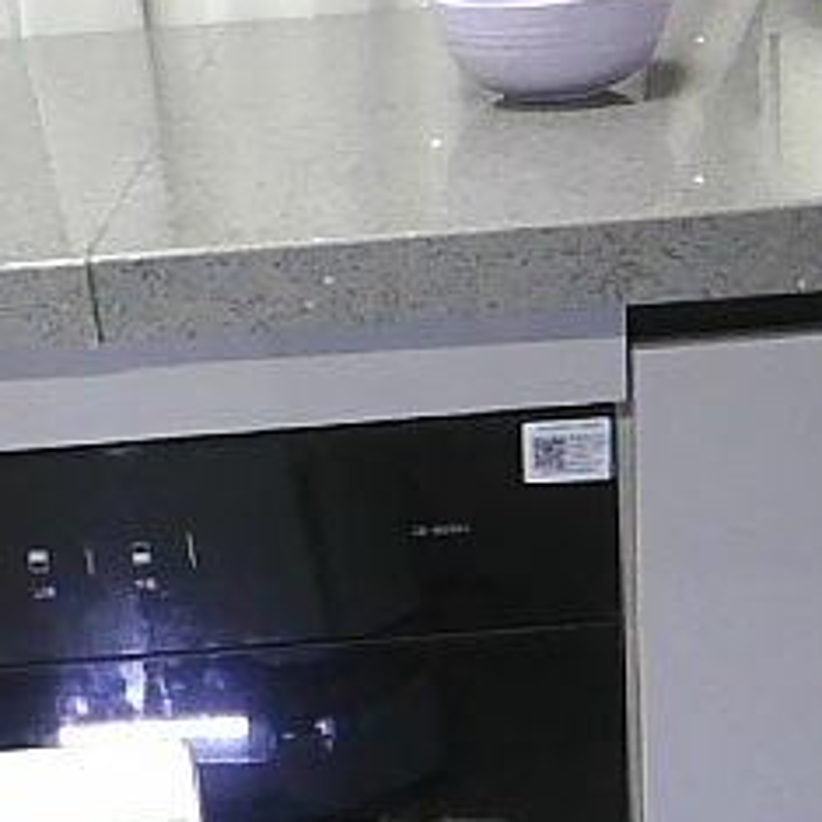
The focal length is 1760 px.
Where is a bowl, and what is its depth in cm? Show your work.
Pixel: (540, 33)
Endpoints: (445, 33), (659, 33)
Size in pixels = 659 − 445 = 214 px
Physical size ≈ 11.2 cm
Distance from the camera = focal length × physical size ÷ size in pixels = 1760 × 11.2 ÷ 214 = 92.1 cm
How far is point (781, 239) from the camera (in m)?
0.736
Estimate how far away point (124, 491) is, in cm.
80.1
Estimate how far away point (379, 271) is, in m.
0.740
